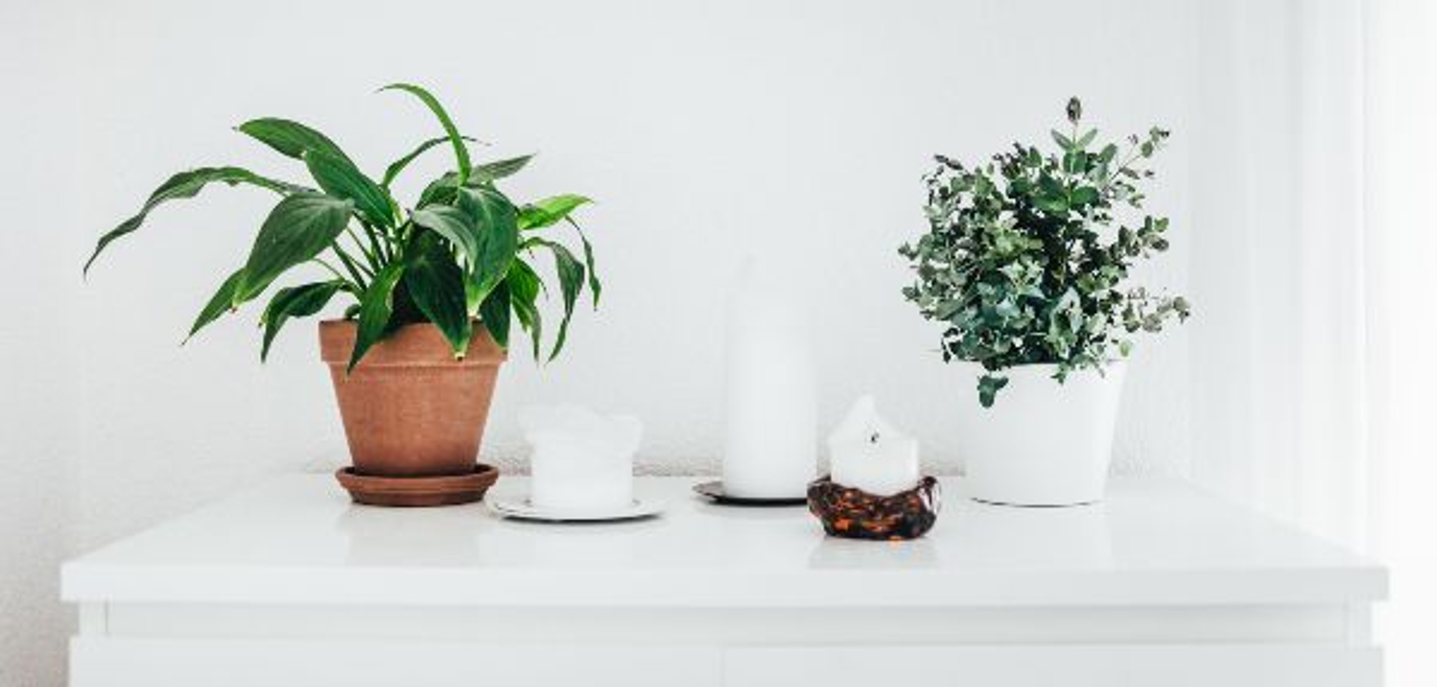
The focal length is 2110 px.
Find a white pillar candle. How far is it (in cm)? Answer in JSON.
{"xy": [769, 391], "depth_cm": 156.6}
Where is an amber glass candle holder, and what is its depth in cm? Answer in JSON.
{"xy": [875, 511], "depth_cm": 142.4}
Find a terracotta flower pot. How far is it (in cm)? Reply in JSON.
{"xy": [413, 400], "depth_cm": 156.4}
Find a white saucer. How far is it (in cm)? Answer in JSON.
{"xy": [573, 515], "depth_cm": 149.0}
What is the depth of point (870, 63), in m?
1.779
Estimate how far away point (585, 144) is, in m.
1.777
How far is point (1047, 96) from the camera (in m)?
1.778
